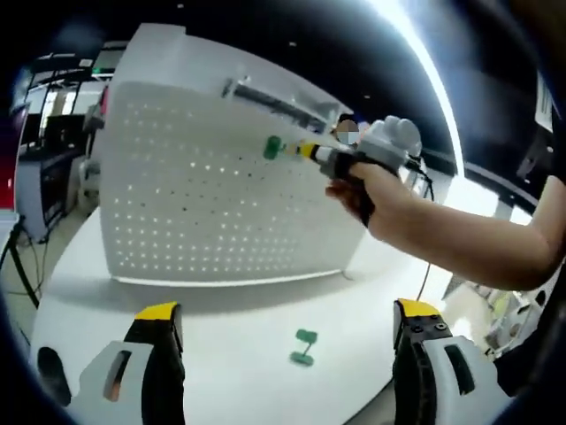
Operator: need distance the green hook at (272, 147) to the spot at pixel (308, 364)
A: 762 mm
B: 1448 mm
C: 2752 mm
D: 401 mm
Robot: D: 401 mm
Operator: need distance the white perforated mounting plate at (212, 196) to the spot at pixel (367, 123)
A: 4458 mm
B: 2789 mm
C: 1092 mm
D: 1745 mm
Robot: A: 4458 mm
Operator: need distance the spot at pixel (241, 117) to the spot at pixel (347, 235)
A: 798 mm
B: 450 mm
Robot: B: 450 mm
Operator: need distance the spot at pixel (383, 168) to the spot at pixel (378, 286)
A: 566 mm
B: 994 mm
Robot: A: 566 mm
